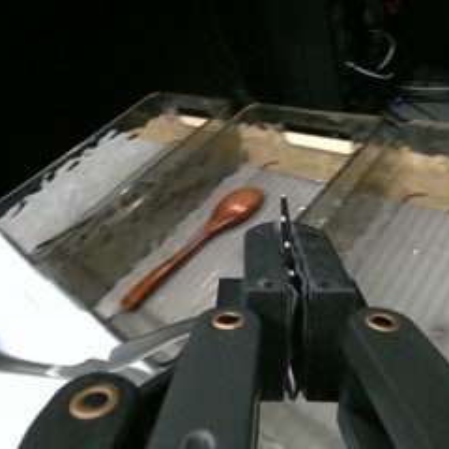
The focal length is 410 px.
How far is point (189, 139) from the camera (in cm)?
41.9
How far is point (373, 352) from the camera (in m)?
0.062
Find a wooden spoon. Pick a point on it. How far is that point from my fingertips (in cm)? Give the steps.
Where the fingertips would meet: at (273, 248), depth ≈ 11.2 cm
Wooden spoon: at (236, 206), depth ≈ 41.2 cm
Forward = object depth - fingertip depth = 41.2 - 11.2 = 30.0 cm
Right of the fingertips ≈ -1.3 cm
Down from the fingertips ≈ -2.4 cm
Total distance = sqrt(forward^2 + right^2 + down^2) = sqrt(30.0^2 + (-1.3)^2 + (-2.4)^2) = 30.1 cm
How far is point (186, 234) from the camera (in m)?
0.421
